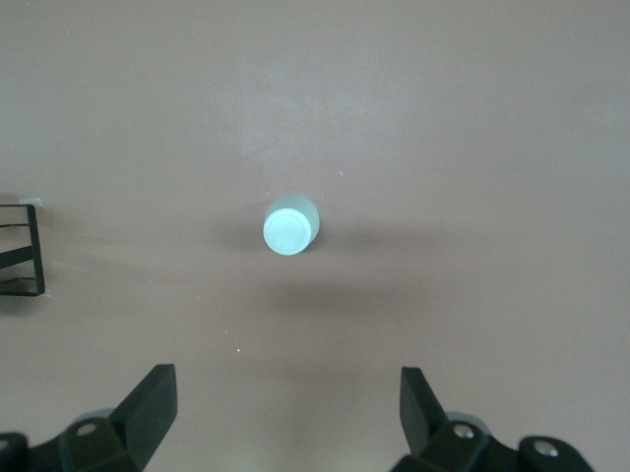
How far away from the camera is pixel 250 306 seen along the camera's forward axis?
1.817ft

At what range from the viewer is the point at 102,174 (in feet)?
1.71

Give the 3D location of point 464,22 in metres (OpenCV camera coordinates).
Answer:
(0.185, -0.273, 0.477)

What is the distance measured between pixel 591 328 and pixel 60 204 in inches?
30.80

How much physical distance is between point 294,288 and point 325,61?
1.014 ft

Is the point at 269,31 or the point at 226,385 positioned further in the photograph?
the point at 226,385

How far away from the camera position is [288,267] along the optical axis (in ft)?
1.78

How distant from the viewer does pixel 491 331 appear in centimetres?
55.6

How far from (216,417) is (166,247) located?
27.8 centimetres

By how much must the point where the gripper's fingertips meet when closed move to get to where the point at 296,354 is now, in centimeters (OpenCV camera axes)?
(-2.0, 11.5, 40.4)

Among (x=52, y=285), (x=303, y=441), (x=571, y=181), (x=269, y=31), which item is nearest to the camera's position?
(x=269, y=31)

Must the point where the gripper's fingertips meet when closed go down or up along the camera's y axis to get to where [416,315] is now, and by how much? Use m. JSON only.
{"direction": "down", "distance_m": 0.053}

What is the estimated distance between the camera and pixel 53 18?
1.582 feet

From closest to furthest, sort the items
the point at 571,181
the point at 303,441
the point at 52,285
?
1. the point at 571,181
2. the point at 52,285
3. the point at 303,441

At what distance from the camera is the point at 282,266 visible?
54.2 cm

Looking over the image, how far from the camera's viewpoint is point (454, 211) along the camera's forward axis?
1.717 feet

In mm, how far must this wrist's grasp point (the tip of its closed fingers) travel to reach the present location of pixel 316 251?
375

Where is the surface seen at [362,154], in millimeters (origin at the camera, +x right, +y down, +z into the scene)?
(61, -111, 510)

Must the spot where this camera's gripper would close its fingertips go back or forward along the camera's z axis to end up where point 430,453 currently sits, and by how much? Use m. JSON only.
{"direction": "back", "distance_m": 0.068}

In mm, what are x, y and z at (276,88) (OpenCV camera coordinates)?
(-54, -194, 496)

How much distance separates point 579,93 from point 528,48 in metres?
0.09

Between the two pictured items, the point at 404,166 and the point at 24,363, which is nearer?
the point at 404,166

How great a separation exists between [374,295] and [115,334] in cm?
38.9

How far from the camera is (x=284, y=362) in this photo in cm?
57.0

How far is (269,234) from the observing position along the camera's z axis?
449 mm

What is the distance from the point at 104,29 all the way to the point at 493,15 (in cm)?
49.5
